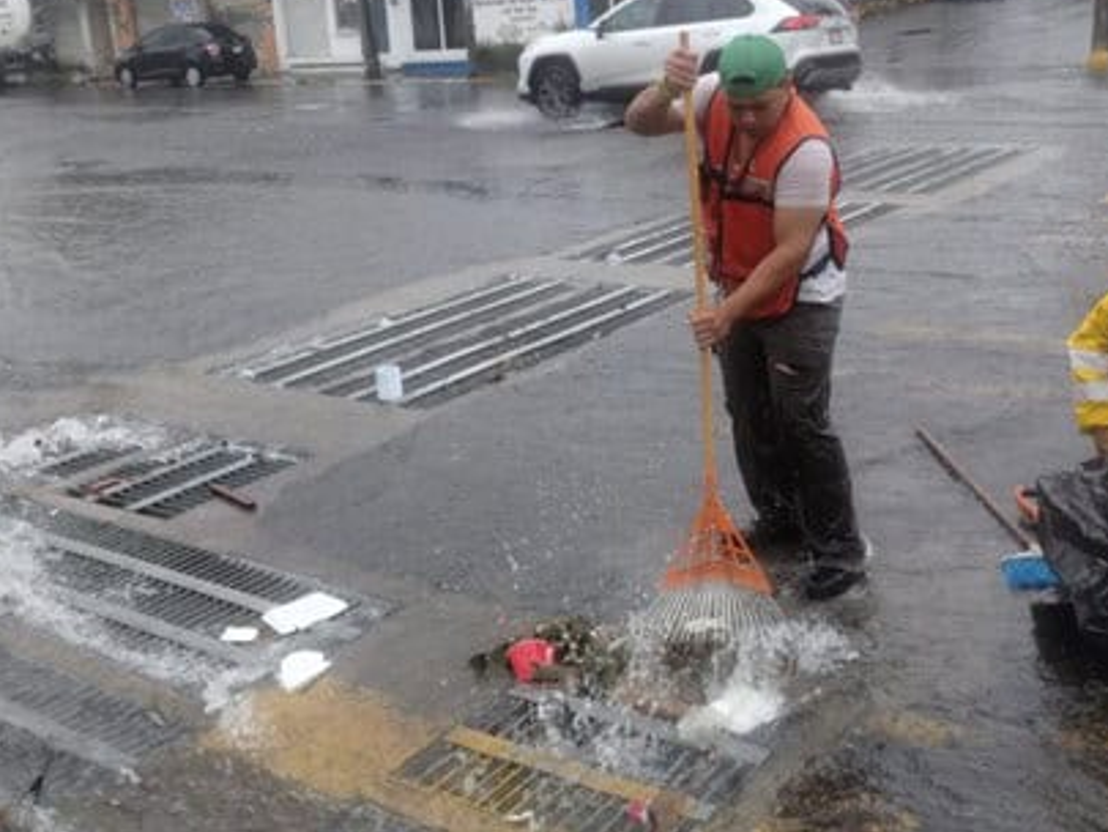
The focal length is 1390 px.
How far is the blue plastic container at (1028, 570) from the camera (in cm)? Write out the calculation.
Opposite edges: (1000, 570), (1054, 571)
Actual span ≈ 15.9 cm
Apparent span = √((1054 − 1000)² + (571 − 570)²) = 54 px
Distance from the camera = focal length × actual span / apparent span = 1390 × 15.9 / 54 = 409.3 cm
